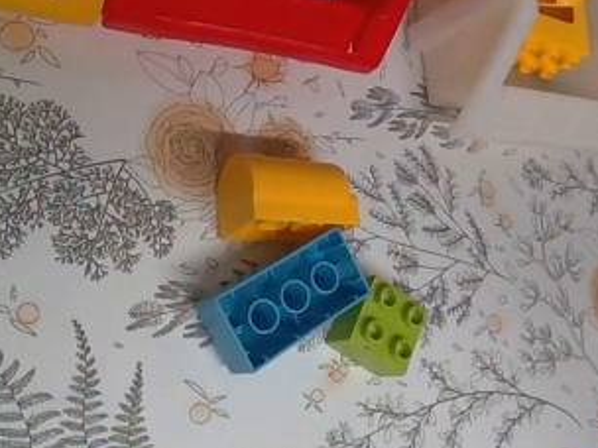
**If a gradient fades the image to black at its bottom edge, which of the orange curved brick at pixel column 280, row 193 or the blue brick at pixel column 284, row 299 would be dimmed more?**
The blue brick

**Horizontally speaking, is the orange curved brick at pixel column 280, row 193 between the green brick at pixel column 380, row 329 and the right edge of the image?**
No

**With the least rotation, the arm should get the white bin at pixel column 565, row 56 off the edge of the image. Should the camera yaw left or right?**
Left

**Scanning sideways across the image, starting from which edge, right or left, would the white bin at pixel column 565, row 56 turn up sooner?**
Right

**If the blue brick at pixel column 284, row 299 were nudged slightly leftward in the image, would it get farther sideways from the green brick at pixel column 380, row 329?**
Yes

